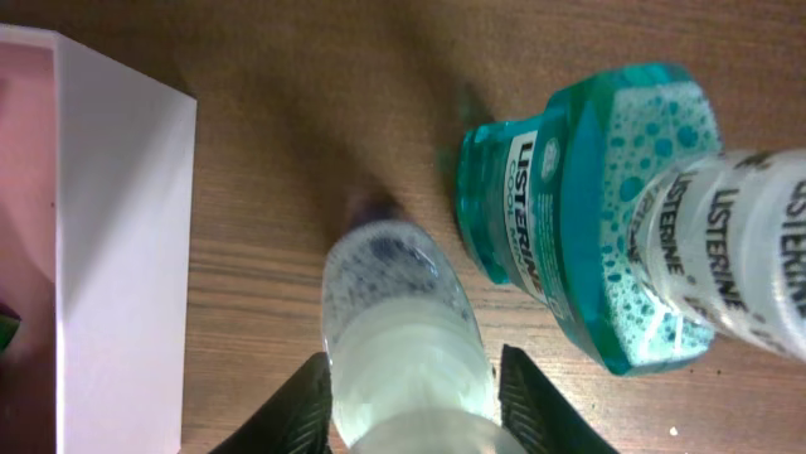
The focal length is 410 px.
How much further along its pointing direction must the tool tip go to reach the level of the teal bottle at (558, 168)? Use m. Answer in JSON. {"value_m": 0.025}
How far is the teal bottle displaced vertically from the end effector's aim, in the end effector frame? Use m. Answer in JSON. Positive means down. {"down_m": -0.043}
